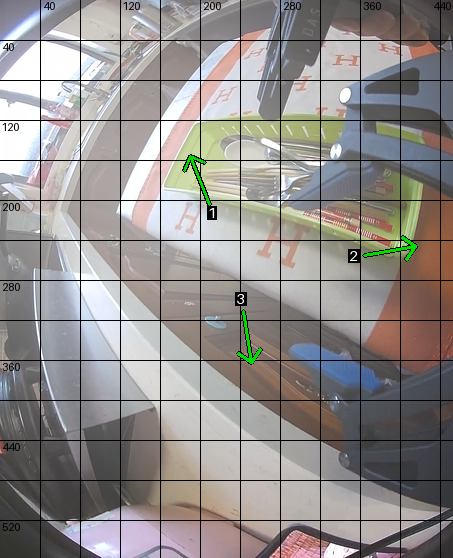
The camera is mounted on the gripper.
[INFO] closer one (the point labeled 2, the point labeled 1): point labeled 2
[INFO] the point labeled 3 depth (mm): 273
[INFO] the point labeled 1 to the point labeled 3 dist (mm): 308
